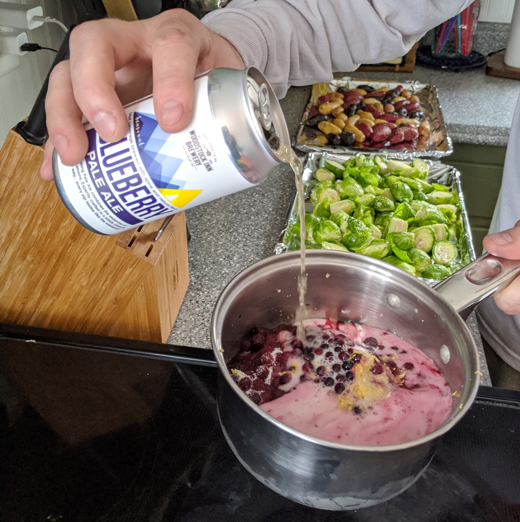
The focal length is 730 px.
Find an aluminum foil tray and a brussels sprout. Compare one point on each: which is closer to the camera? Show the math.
Aluminum foil tray: at (432, 177), depth ≈ 83.3 cm
Brussels sprout: at (355, 234), depth ≈ 67.2 cm
Depths: 67.2 < 83.3
Closer to the camera: brussels sprout
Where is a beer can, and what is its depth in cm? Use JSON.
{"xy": [177, 157], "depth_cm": 40.4}
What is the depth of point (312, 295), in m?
0.526
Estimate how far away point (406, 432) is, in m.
0.459
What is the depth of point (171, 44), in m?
0.427
